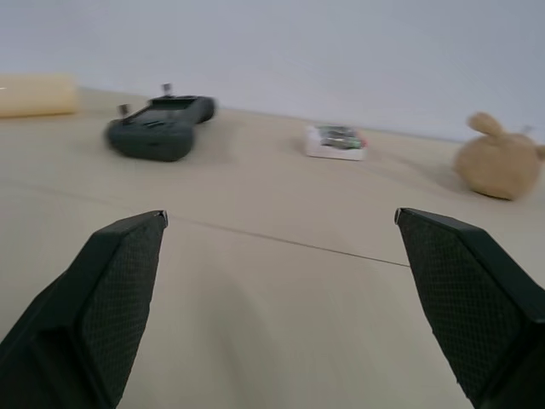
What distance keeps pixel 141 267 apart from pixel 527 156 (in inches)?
16.07

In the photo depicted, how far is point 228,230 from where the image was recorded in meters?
0.25

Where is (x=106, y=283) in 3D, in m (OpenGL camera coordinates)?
(-0.030, -0.015, -0.063)

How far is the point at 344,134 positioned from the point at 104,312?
420mm

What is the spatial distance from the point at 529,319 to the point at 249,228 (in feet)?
0.69

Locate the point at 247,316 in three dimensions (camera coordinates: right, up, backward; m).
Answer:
(-0.010, -0.060, -0.177)

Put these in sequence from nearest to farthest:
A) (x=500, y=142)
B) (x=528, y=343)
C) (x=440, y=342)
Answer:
(x=528, y=343)
(x=440, y=342)
(x=500, y=142)

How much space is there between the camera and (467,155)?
36.9 cm

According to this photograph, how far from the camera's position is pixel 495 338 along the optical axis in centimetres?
6.1

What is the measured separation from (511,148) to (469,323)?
359 millimetres

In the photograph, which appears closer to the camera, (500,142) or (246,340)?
(246,340)

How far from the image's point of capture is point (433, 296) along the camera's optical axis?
0.269 feet

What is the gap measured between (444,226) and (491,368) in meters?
0.03

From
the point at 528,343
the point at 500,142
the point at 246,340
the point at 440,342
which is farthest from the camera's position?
the point at 500,142

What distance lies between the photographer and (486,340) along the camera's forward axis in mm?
63

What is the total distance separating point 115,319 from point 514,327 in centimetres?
7.4

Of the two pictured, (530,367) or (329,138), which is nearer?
(530,367)

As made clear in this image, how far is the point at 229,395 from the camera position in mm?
135

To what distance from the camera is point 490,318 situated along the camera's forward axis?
62 millimetres

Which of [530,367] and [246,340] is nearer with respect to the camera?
[530,367]

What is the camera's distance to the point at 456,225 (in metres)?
0.08

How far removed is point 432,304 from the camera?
82mm

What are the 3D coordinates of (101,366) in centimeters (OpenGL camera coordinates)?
(-3.1, -3.0, -6.2)
